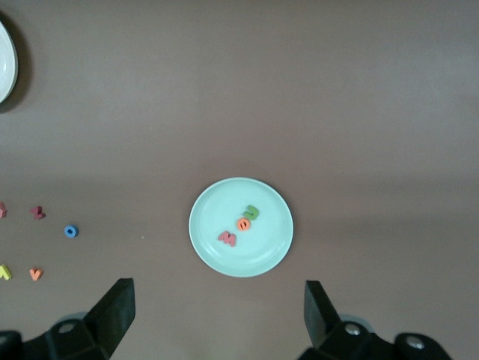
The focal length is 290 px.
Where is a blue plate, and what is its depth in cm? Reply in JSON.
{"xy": [262, 247], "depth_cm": 57.5}
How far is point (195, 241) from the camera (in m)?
0.569
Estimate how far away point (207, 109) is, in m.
0.534
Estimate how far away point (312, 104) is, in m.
0.518
